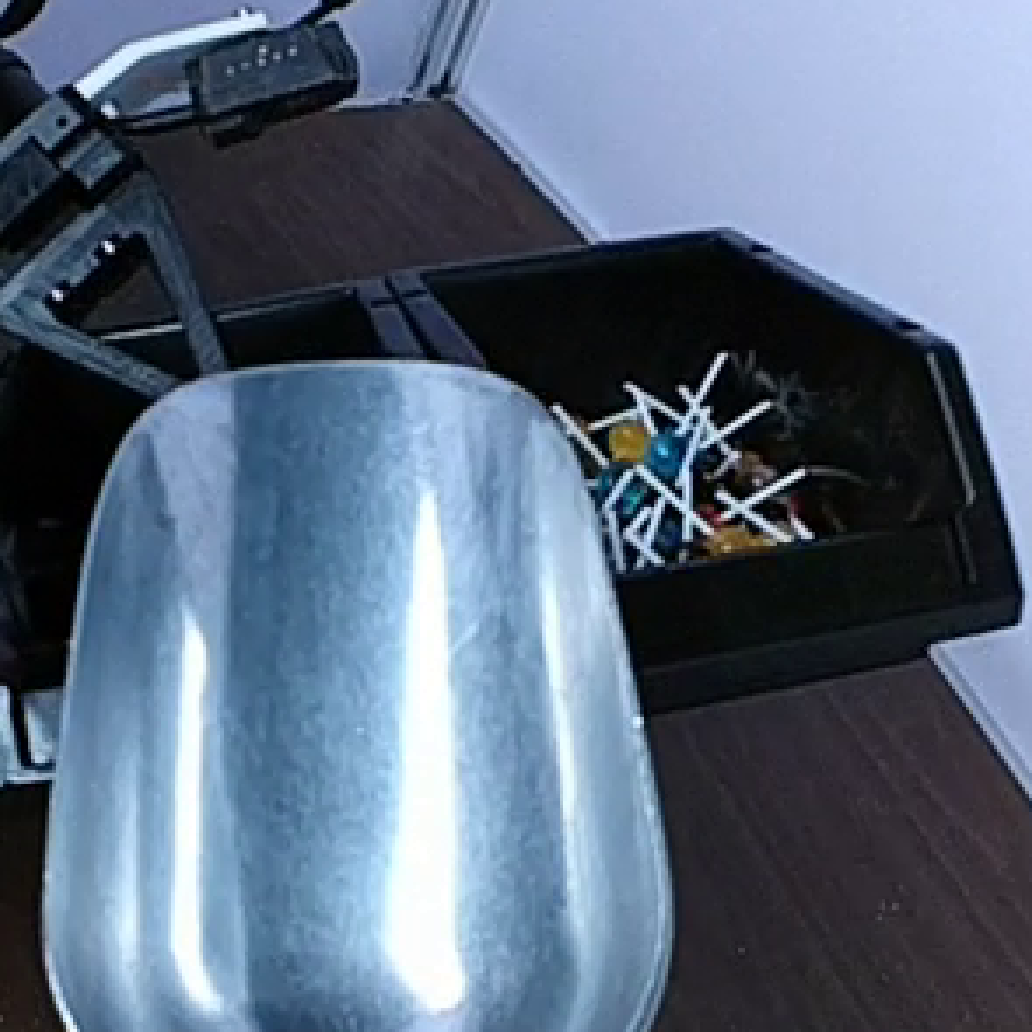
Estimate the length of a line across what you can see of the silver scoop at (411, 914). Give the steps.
Real span ≈ 5.6 cm
Edge pixels: (47, 914), (669, 914)
Span in the image = 669 − 47 = 622 px
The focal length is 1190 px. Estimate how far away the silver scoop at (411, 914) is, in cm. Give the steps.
Distance from the camera = focal length × real span ÷ span in the image = 1190 × 5.6 ÷ 622 = 10.7 cm
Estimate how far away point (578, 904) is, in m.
0.11
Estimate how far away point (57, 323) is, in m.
0.34
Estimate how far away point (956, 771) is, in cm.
60.4
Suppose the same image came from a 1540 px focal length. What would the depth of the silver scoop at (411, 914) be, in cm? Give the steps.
Distance from the camera = focal length × real span ÷ span in the image = 1540 × 5.6 ÷ 622 = 13.9 cm
